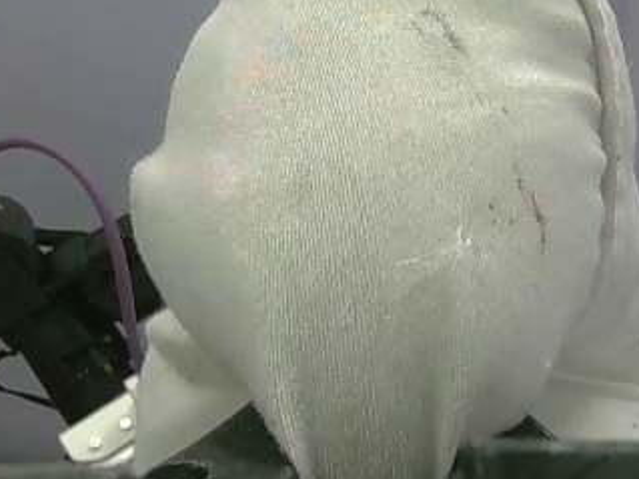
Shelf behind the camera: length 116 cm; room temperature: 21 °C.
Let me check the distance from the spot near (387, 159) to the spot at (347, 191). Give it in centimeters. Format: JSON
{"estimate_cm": 0.6}
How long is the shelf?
116 cm
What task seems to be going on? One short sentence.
A robot seems to be gripping and handling a piece of white fabric.
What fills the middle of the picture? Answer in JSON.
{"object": "white fabric item"}
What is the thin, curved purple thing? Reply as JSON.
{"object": "cable"}
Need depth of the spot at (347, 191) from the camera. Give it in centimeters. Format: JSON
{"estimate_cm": 9.1}
